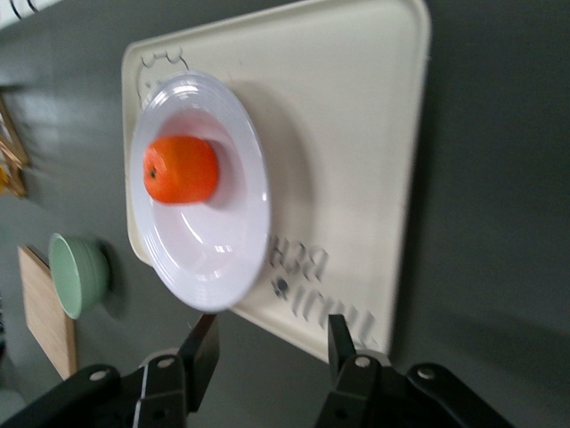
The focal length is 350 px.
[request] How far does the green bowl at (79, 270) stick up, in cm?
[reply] About 5.5 centimeters
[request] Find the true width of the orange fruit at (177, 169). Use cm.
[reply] About 6.8 centimeters
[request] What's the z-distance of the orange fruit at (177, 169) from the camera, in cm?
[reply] About 30.4 centimeters
